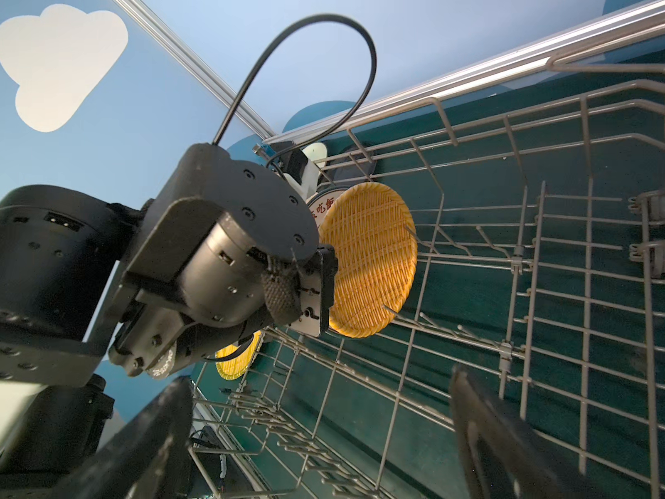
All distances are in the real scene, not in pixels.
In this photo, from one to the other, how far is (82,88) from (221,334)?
0.75 metres

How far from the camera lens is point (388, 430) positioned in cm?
39.0

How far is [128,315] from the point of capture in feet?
0.44

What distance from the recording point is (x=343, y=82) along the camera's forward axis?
623 mm

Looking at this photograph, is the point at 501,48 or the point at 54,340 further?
the point at 501,48

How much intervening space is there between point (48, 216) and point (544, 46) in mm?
578

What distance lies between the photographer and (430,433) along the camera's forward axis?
367mm

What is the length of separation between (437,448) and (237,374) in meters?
0.42

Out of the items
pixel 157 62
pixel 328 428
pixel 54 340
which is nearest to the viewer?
pixel 54 340

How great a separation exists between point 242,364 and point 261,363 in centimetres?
5.8

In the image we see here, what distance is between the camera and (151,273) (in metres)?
0.13

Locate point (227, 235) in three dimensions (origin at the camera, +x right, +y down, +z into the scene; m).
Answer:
(-0.045, -0.006, 0.115)

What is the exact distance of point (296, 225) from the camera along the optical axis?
13.8 cm

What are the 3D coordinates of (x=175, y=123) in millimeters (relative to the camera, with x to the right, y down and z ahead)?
(-427, -320, 708)

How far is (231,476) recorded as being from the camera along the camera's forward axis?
0.51 metres

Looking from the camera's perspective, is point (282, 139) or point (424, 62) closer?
point (424, 62)

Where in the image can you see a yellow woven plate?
(370, 259)

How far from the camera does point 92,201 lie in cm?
13.8
